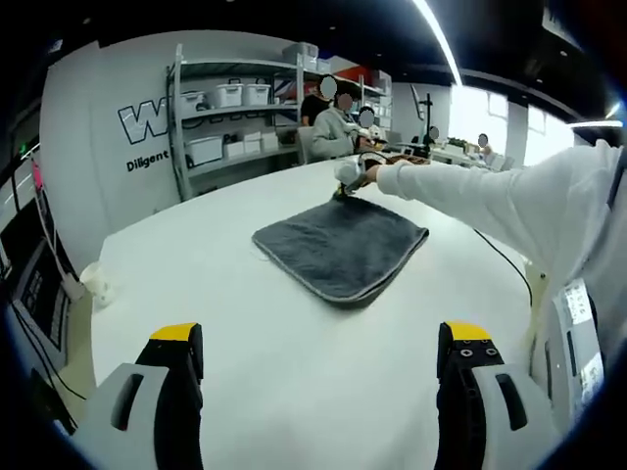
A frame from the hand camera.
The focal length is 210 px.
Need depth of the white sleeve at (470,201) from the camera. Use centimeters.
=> 30
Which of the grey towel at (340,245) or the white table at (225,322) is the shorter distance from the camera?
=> white table
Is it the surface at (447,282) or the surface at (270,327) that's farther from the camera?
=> surface at (447,282)
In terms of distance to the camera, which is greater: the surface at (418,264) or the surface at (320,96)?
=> surface at (320,96)
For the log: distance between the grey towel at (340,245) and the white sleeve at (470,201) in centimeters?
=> 29
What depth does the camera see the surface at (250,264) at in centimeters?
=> 41
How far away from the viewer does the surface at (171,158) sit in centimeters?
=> 184
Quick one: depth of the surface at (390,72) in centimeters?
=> 424
